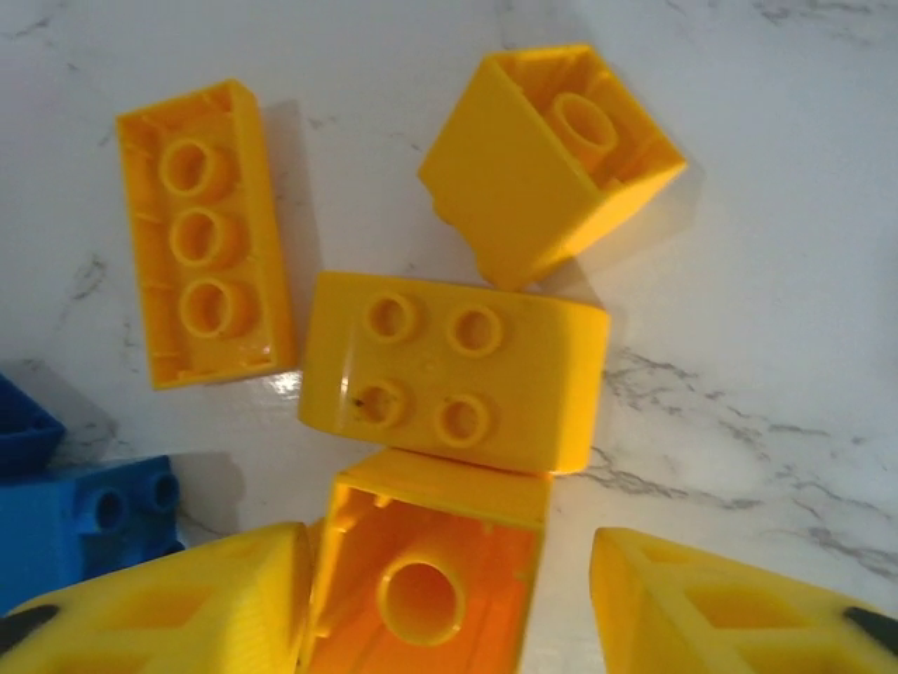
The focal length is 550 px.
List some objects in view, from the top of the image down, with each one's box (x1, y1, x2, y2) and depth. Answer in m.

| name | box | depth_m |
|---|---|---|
| yellow toy block | [420, 45, 686, 289] | 0.087 |
| yellow toy block | [118, 80, 297, 389] | 0.118 |
| yellow toy block | [299, 272, 609, 473] | 0.098 |
| blue toy block | [0, 375, 66, 477] | 0.134 |
| yellow toy block | [300, 449, 551, 674] | 0.083 |
| blue toy block | [0, 456, 184, 615] | 0.105 |

